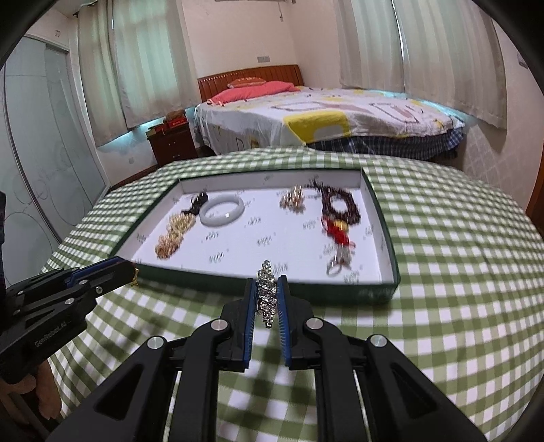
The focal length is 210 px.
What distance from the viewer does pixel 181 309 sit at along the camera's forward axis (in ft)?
0.627

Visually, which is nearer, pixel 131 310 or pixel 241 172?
pixel 131 310

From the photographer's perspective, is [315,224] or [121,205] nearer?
[315,224]

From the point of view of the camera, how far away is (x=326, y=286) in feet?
0.497

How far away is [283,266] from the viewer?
8.38 inches

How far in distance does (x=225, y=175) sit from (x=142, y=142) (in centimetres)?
237.7

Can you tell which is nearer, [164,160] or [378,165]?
[378,165]

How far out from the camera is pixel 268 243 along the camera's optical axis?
243mm

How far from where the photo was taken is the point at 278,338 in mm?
156

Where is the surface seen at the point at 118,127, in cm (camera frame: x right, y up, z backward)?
(-163.2, 118.4, -167.6)

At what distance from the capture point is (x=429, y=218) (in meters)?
0.227

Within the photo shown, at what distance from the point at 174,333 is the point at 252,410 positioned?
10.3 cm

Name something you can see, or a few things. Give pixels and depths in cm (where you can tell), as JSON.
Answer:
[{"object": "tray wall", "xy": [339, 293], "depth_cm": 15.5}, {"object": "dark red bead string", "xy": [337, 200]}]

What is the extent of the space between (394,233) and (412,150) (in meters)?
0.818

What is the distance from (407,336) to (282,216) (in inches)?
8.20

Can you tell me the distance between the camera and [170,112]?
1.797 meters

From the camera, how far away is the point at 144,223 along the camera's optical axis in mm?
289

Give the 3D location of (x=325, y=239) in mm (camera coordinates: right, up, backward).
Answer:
(69, -7, -232)
